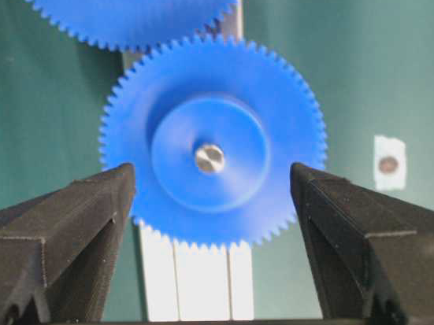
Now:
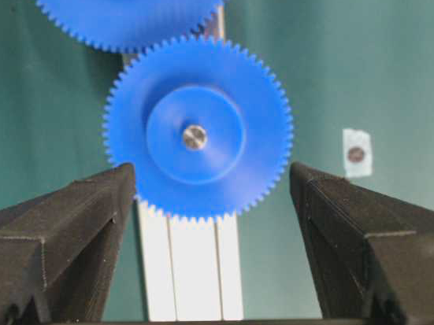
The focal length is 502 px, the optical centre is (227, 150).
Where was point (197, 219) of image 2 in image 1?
[208, 246]
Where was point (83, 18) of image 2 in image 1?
[75, 10]
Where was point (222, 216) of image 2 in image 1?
[238, 243]
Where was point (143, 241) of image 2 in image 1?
[146, 261]
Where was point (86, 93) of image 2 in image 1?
[79, 92]
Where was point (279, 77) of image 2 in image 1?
[305, 77]
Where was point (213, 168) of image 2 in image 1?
[232, 194]
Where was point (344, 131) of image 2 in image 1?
[375, 139]
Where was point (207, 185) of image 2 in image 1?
[223, 211]
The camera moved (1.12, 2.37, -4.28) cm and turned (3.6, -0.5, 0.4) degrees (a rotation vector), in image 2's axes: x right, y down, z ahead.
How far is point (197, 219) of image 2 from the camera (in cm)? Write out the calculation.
In image 1: (208, 246)
Lens distortion: small
Corrected for the turn = (208, 246) rotated by (-3.6, 0.5, -0.4) degrees = (213, 279)
Shift in y = 279 − 219 = 60 px
Pixels from centre = 279 − 150 = 129 px
Depth = (focal length × move down − pixels from centre × move ahead) / shift = (502 × 2.37 − 129 × (-4.28)) / 60 = (1189.74 − (-552.12)) / 60 = 1741.86 / 60 = 29.0 cm
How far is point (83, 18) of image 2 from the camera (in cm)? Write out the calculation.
In image 1: (75, 10)
Lens distortion: small
Corrected for the turn = (75, 10) rotated by (-3.6, 0.5, -0.4) degrees = (81, 45)
Shift in y = 45 − 18 = 27 px
Pixels from centre = 45 − 150 = -105 px
Depth = (focal length × move down − pixels from centre × move ahead) / shift = (502 × 2.37 − (-105) × (-4.28)) / 27 = (1189.74 − 449.4) / 27 = 740.34 / 27 = 27.4 cm
